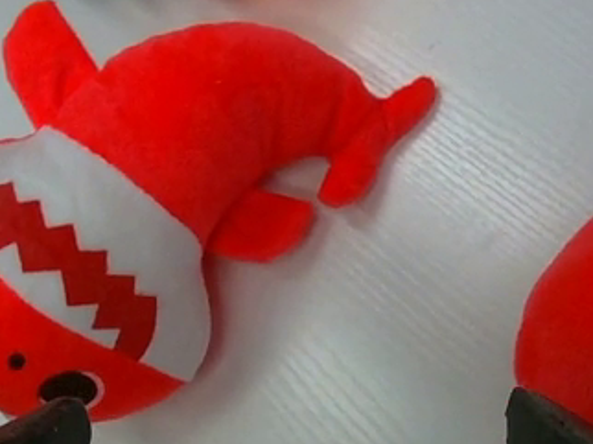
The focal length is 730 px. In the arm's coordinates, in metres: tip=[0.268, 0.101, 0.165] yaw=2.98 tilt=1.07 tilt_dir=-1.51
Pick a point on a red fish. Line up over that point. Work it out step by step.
Red fish: pixel (56, 245)
Where the gripper would land: (450, 417)
Offset right in the picture ≈ -0.109 m
Offset up in the picture ≈ 0.057 m
Picture right, in the arm's axes = (cos(yaw), sin(yaw)) = (cos(2.98), sin(2.98)) = (-0.987, 0.161)
Picture up, in the arm's axes = (-sin(yaw), cos(yaw)) = (-0.161, -0.987)
Move = offset right × picture right + offset up × picture up = -0.109 × (-0.987, 0.161) + 0.057 × (-0.161, -0.987) = (0.098, -0.074) m
New position = tip + move = (0.268, 0.101) + (0.098, -0.074) = (0.366, 0.027) m
Distance to move = √(0.098² + (-0.074)²) = 0.123 m
Already lined up (within 0.02 m)? 0.123 ≥ 0.02, so no
